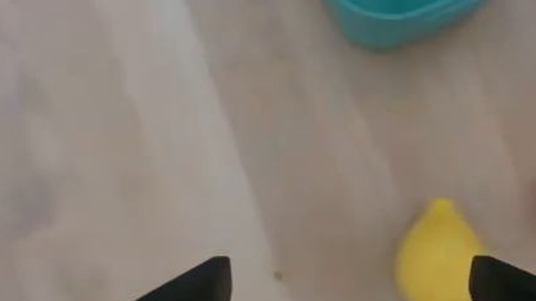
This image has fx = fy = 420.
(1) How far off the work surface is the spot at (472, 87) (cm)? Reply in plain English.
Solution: The spot at (472, 87) is 0.0 centimeters above the work surface.
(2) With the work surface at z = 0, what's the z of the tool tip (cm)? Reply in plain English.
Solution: To bring its tips level with the work surface, the hand must descend 11.5 centimeters.
